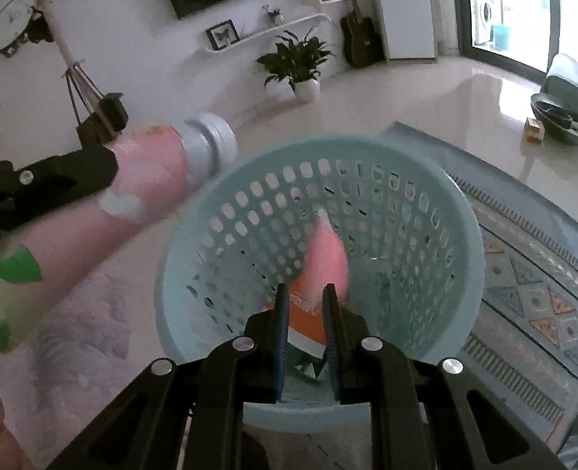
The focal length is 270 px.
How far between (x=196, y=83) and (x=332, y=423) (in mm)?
1764

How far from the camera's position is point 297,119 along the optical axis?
5.160ft

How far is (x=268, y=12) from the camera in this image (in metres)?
1.326

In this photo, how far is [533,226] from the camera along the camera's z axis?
0.355m

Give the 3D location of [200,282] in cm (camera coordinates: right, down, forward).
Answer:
(-8.6, 4.6, 24.5)

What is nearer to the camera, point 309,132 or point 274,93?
point 309,132

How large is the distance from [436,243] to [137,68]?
1.676m

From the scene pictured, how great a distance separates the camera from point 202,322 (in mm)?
224

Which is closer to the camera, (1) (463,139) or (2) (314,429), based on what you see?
(2) (314,429)

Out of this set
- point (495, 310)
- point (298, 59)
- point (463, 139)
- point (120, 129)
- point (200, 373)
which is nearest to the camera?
point (200, 373)

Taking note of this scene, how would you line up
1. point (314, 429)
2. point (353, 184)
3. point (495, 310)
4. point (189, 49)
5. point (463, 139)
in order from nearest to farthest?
point (314, 429) < point (353, 184) < point (495, 310) < point (463, 139) < point (189, 49)

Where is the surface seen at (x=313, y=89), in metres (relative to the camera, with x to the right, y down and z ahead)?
(0.157, -0.995, 1.620)

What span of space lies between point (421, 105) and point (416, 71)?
623mm

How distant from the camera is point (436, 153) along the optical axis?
545 millimetres

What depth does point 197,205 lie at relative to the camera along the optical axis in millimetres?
256

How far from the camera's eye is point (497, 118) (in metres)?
0.566

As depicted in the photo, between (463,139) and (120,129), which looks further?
(120,129)

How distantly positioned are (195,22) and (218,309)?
168.1 centimetres

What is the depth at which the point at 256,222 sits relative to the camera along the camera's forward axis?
303 mm

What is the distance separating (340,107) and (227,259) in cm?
154.5

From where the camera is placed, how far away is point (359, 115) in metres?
1.411

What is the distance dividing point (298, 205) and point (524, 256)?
1.370 feet

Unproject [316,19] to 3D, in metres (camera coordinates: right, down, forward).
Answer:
(0.173, -1.623, 1.501)
